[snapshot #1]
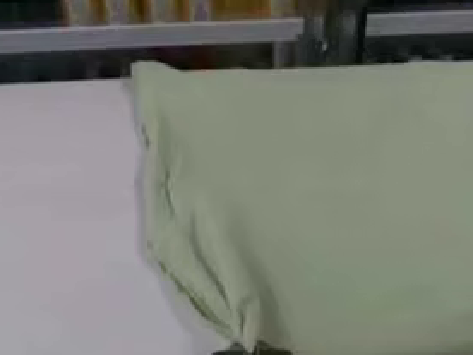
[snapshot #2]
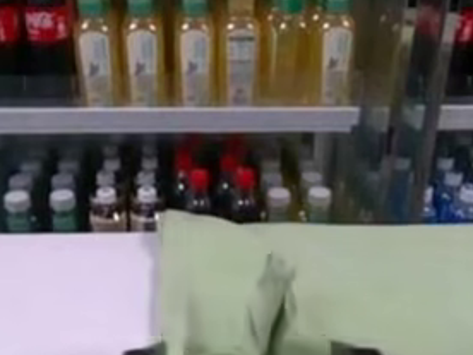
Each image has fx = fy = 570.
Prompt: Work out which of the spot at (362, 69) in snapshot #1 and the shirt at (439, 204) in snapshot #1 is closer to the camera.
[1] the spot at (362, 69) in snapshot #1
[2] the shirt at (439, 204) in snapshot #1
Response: 2

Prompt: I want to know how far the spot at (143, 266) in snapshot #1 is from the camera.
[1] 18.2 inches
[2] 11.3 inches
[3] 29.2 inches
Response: 2

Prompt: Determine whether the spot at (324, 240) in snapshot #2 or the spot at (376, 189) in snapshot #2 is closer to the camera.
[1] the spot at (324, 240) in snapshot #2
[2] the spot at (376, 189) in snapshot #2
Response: 1

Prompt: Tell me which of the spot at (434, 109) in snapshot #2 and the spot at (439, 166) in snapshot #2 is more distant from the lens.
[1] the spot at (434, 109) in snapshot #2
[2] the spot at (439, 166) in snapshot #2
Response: 2

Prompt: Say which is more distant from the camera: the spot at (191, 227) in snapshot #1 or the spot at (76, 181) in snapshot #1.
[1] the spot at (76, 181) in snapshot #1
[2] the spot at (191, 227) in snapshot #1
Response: 1

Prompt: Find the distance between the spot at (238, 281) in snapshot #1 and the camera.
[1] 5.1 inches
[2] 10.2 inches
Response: 2

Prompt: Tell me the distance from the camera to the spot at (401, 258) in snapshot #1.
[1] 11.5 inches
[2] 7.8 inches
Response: 1

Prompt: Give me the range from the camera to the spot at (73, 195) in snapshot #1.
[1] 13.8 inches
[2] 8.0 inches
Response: 1

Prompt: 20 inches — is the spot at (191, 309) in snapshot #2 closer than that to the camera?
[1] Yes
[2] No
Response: 1

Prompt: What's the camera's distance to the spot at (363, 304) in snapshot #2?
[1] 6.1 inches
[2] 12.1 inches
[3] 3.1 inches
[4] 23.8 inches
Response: 2

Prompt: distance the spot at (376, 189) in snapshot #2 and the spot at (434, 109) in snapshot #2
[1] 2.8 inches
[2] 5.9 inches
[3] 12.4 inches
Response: 2

